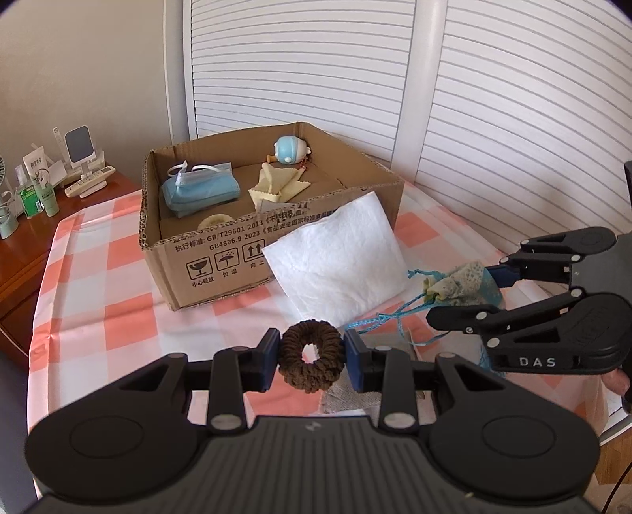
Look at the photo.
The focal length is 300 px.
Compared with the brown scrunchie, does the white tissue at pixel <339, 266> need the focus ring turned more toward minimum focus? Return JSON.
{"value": "no"}
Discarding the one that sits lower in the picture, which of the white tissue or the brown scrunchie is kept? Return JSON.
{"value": "the white tissue"}
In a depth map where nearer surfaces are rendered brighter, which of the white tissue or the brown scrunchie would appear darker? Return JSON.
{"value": "the white tissue"}
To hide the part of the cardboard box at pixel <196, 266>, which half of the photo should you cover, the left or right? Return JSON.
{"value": "left"}
